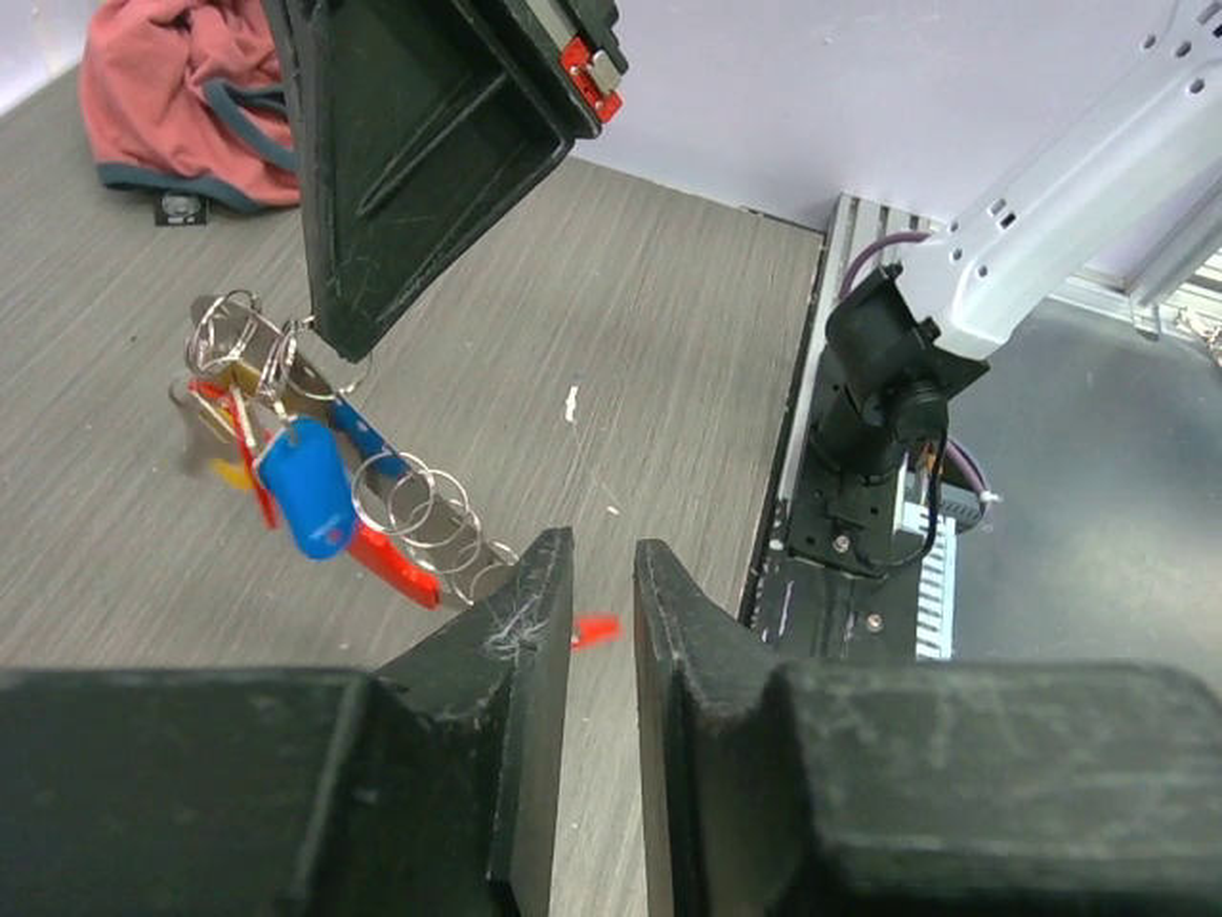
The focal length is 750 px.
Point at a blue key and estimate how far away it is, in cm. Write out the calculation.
Position in the image: (302, 472)
Endpoints: (281, 430), (346, 547)
Size in pixels = √((346 - 281)² + (547 - 430)²) = 134 px
Actual size ≈ 3.9 cm
Distance from the camera = focal length × actual size / size in pixels = 750 × 3.9 / 134 = 21.8 cm
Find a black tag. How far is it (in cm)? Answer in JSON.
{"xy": [180, 209], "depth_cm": 58.5}
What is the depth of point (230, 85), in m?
0.614
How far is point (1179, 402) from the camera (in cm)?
62.8
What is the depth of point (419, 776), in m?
0.043
